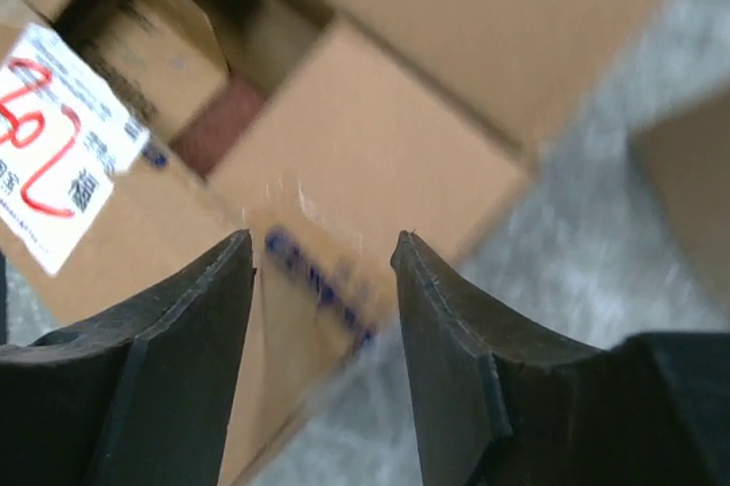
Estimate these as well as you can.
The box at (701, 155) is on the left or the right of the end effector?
Right

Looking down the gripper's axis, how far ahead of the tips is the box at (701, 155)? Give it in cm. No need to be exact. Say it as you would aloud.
Six centimetres

